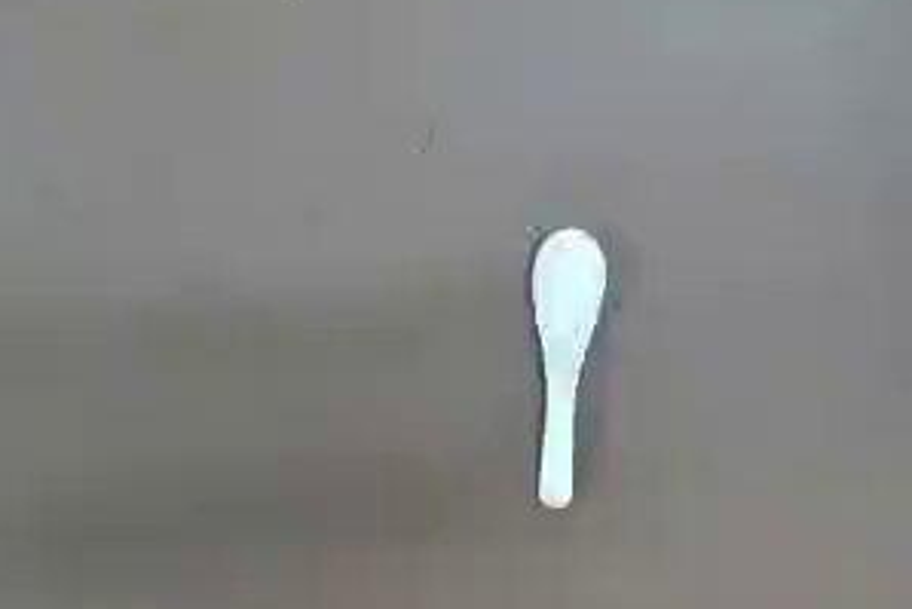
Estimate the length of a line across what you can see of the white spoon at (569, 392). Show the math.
True size ≈ 14.3 cm
Edge pixels: (569, 231), (569, 503)
Size in pixels = 503 − 231 = 272 px
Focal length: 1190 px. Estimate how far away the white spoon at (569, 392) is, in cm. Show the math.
Distance from the camera = focal length × true size / size in pixels = 1190 × 14.3 / 272 = 62.6 cm
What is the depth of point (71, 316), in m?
0.61
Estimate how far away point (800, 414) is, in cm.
62.7
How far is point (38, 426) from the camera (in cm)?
62.0
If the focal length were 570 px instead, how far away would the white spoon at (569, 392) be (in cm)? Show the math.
Distance from the camera = focal length × true size / size in pixels = 570 × 14.3 / 272 = 30.0 cm
